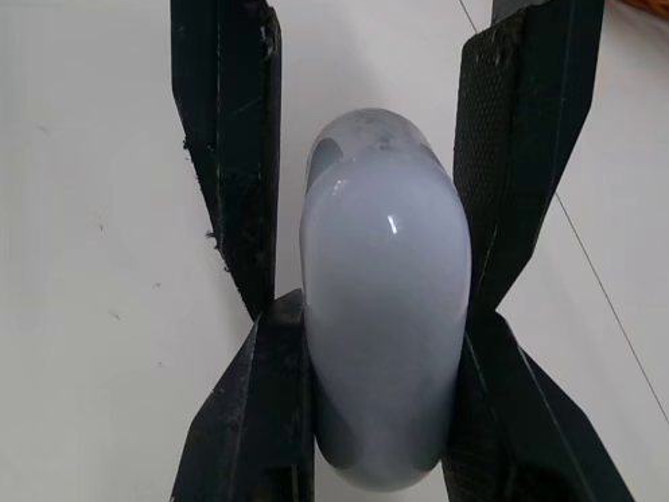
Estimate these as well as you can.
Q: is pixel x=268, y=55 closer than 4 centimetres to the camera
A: nope
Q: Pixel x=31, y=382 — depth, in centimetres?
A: Close to 15.6 centimetres.
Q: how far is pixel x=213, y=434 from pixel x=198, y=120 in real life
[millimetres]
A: That's roughly 45 millimetres.
